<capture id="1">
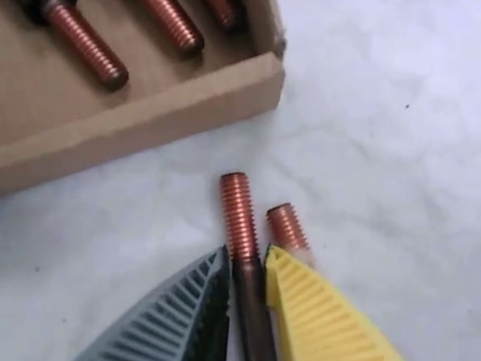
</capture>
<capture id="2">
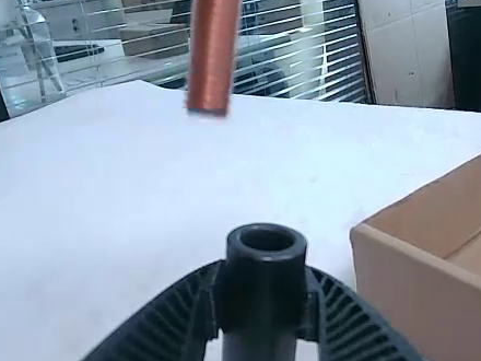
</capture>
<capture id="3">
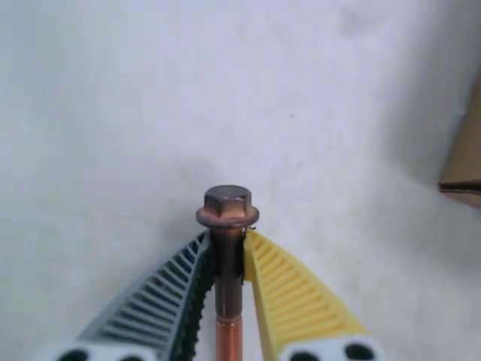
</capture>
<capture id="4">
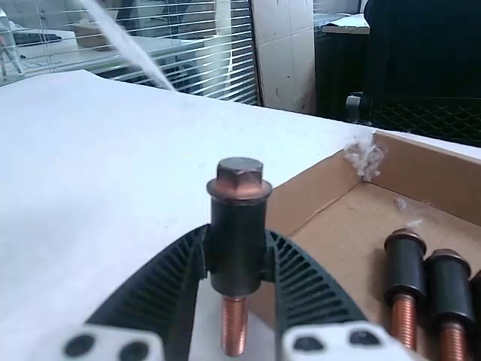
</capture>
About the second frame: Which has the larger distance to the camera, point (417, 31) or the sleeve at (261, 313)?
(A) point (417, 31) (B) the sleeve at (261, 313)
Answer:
(A) point (417, 31)
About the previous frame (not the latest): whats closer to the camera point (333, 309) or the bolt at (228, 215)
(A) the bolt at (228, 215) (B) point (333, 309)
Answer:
(B) point (333, 309)
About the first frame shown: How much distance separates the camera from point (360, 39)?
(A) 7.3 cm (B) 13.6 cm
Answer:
(B) 13.6 cm
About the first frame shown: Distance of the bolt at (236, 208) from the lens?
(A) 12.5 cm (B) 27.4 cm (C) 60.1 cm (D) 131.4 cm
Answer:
(A) 12.5 cm
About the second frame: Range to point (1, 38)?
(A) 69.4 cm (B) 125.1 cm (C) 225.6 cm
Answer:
(A) 69.4 cm
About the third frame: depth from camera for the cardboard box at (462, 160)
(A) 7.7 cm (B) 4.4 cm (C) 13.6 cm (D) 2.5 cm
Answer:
(C) 13.6 cm
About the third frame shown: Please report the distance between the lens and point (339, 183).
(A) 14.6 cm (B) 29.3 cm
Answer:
(A) 14.6 cm
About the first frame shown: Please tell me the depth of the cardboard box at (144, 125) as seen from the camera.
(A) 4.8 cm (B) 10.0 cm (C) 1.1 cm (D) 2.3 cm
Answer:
(B) 10.0 cm
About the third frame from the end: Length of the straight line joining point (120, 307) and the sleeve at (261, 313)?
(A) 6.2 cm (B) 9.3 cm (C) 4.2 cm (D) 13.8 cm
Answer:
(D) 13.8 cm
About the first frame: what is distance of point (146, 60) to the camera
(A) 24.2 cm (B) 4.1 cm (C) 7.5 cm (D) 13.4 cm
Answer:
(D) 13.4 cm
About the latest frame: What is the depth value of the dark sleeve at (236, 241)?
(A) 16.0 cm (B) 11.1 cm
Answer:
(B) 11.1 cm
